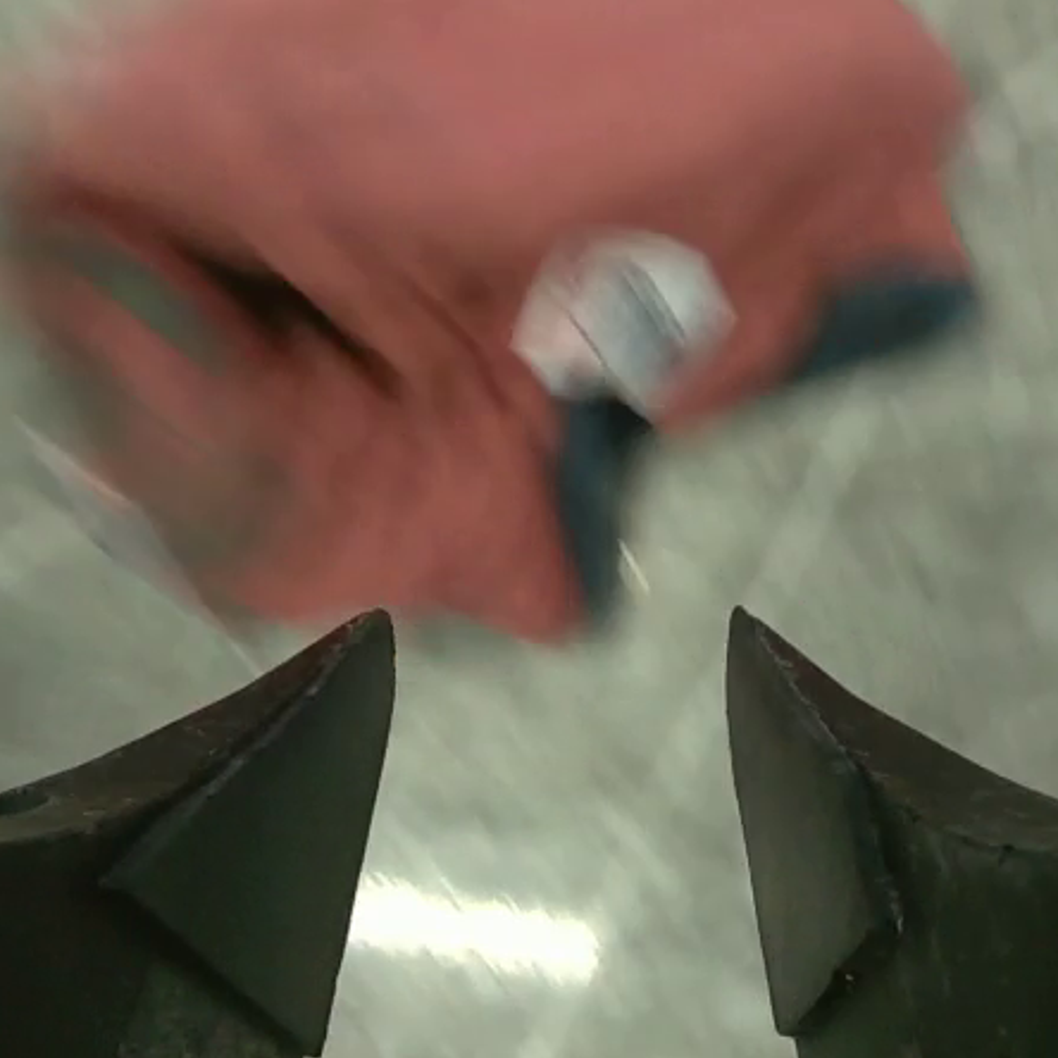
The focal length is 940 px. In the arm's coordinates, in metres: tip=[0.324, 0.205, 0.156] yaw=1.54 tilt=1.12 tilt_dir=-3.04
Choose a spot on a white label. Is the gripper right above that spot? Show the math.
White label: at (620, 313)
Where the gripper would land: (691, 688)
Gap right in the picture ≈ -0.012 m
Gap up in the picture ≈ 0.104 m
Picture right, in the arm's axes = (cos(yaw), sin(yaw)) = (cos(1.54), sin(1.54)) = (0.031, 1.000)
Picture up, in the arm's axes = (-sin(yaw), cos(yaw)) = (-1.000, 0.031)
Move = gap right · picture right + gap up · picture up = -0.012 · (0.031, 1.000) + 0.104 · (-1.000, 0.031) = (-0.104, -0.009) m
Goal = tip + move = (0.324, 0.205) + (-0.104, -0.009) = (0.220, 0.196) m
Distance to move = √((-0.104)² + (-0.009)²) = 0.104 m
Lined up (within 0.02 m)? 0.104 ≥ 0.02, so no
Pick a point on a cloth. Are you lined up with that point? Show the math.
Cloth: at (249, 229)
Where the gripper would land: (691, 688)
Gap right in the picture ≈ -0.119 m
Gap up in the picture ≈ 0.131 m
Picture right, in the arm's axes = (cos(yaw), sin(yaw)) = (cos(1.54), sin(1.54)) = (0.031, 1.000)
Picture up, in the arm's axes = (-sin(yaw), cos(yaw)) = (-1.000, 0.031)
Move = gap right · picture right + gap up · picture up = -0.119 · (0.031, 1.000) + 0.131 · (-1.000, 0.031) = (-0.135, -0.115) m
Goal = tip + move = (0.324, 0.205) + (-0.135, -0.115) = (0.189, 0.090) m
Distance to move = √((-0.135)² + (-0.115)²) = 0.177 m
Lined up (within 0.02 m)? 0.177 ≥ 0.02, so no
